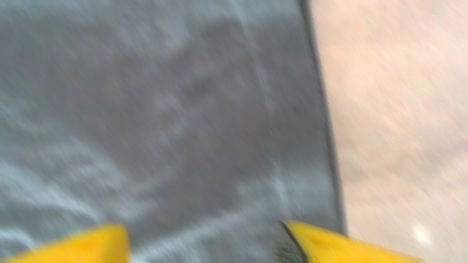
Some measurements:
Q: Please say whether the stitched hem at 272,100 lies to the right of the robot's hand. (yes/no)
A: Yes
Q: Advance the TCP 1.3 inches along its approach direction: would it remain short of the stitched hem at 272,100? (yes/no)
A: Yes
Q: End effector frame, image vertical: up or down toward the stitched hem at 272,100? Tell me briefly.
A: Up, in the camera frame.
